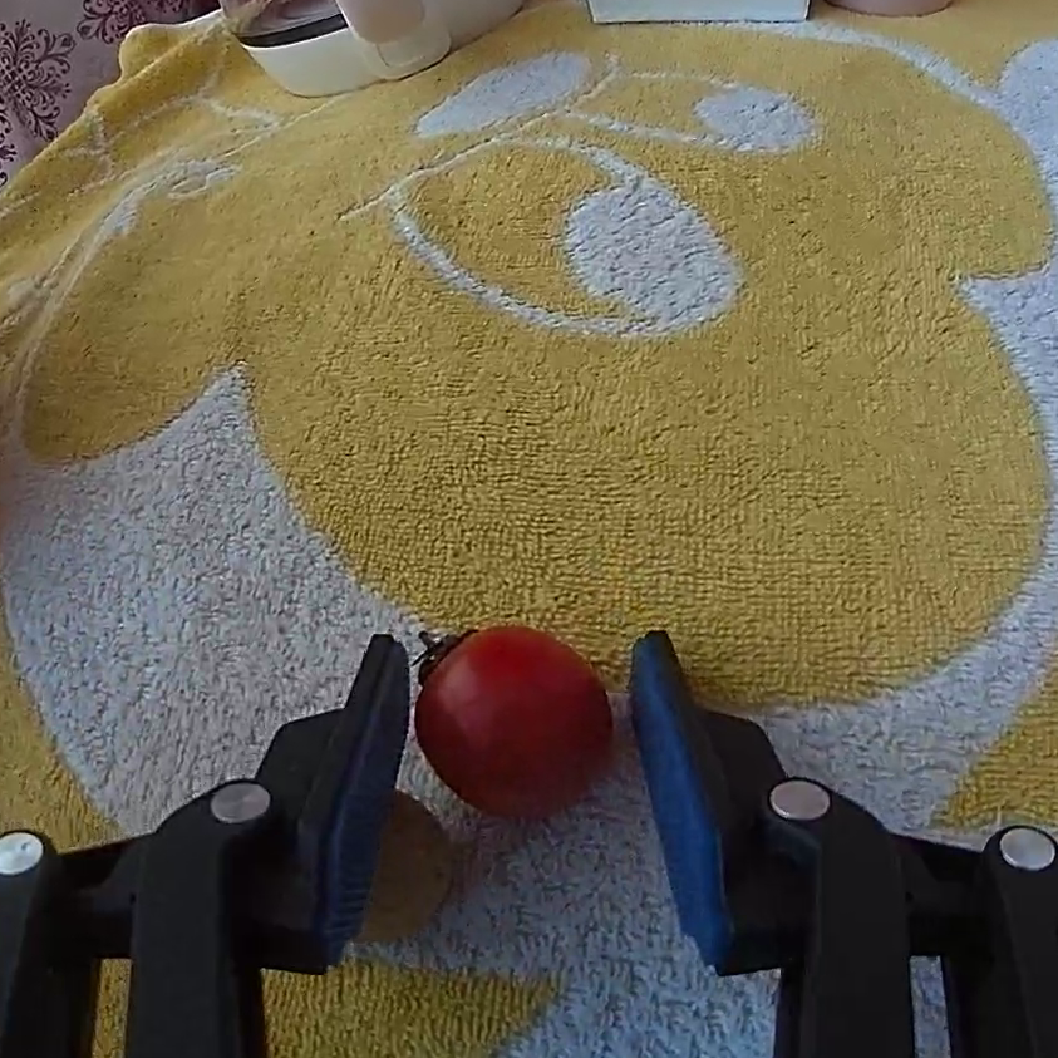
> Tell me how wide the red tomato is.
1.1 inches
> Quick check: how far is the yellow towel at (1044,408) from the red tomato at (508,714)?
4.8 inches
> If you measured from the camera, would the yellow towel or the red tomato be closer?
The red tomato
